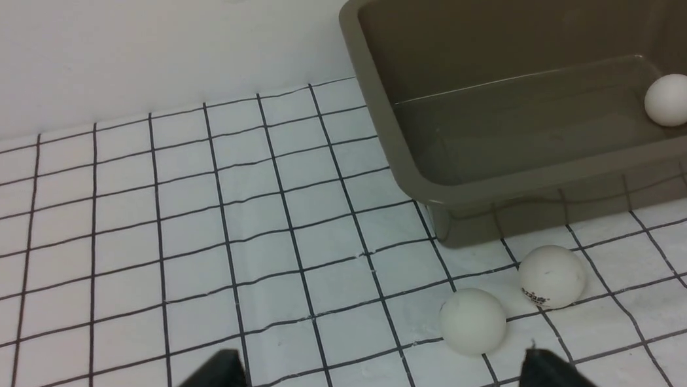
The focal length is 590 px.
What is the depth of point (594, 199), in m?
0.395
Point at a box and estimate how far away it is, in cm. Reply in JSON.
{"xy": [504, 80], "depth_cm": 53.1}
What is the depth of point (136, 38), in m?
0.482
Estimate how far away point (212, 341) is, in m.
0.386
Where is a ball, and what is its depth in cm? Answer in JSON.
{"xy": [672, 95], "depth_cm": 46.1}
